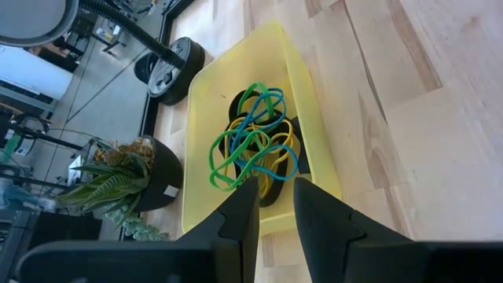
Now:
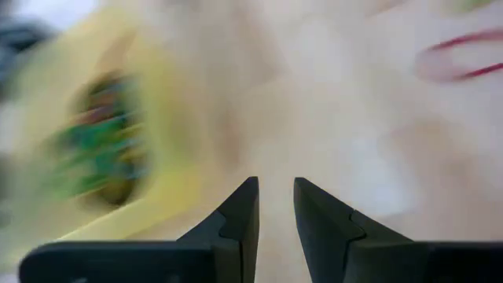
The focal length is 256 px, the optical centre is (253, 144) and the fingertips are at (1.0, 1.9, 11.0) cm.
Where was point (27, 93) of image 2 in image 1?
[197, 99]
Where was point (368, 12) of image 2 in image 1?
out of view
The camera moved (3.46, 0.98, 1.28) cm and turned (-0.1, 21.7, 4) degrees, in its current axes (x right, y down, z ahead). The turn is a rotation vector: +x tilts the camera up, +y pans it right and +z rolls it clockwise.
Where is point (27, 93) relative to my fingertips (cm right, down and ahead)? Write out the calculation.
Same point in image 1: (197, 99)
Lens distortion: too large to triangulate
Depth by eye ≈ 23.3 cm
Right of the camera ≈ -21.0 cm
Down from the camera ≈ -4.6 cm
From the fingertips = (right, down, depth) - fingertips = (-21.0, -4.6, 23.3) - (1.0, 1.9, 11.0) = (-22.0, -6.5, 12.3) cm
Between the fingers? no
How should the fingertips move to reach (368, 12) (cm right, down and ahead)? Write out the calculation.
Same point in image 1: out of view, so can't triangulate
Depth by eye ≈ 20.3 cm
Right of the camera = (x - centre x) * depth / focal length = (368 - 253) * 20.3 / 256 = 9.1 cm
Down from the camera = (y - centre y) * depth / focal length = (12 - 144) * 20.3 / 256 = -10.5 cm
From the fingertips = (right, down, depth) - fingertips = (9.1, -10.5, 20.3) - (1.0, 1.9, 11.0) = (8.1, -12.4, 9.3) cm
Between the fingers? no
